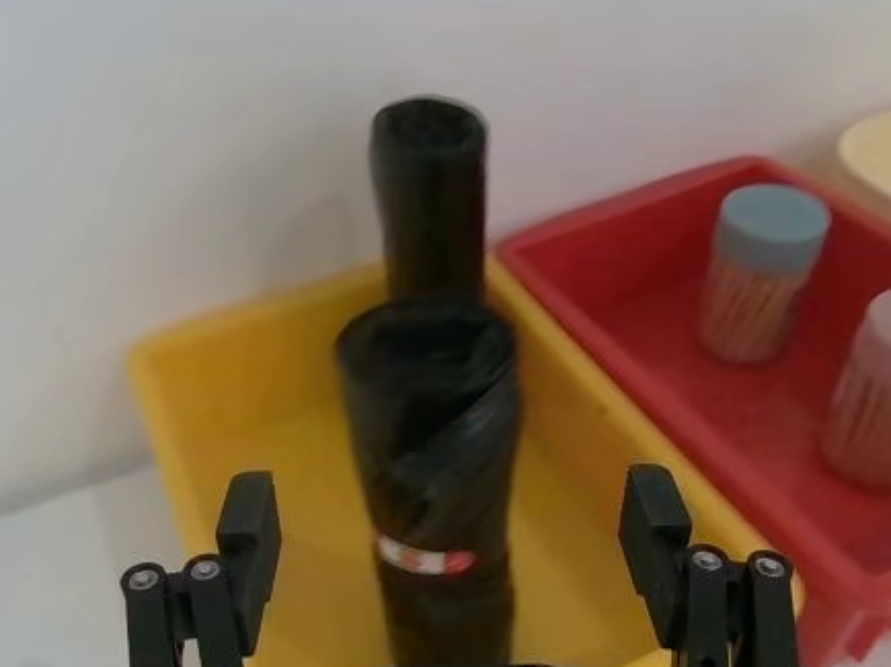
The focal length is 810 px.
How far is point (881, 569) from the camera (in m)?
0.35
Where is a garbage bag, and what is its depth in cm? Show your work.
Pixel: (434, 429)
Endpoints: (364, 489), (511, 474)
Apparent size = √((511 - 364)² + (489 - 474)²) = 148 px
Physical size ≈ 4.1 cm
Depth = focal length · physical size / apparent size = 810 · 4.1 / 148 = 22.4 cm
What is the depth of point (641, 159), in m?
0.43
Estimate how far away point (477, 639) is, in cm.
26.8
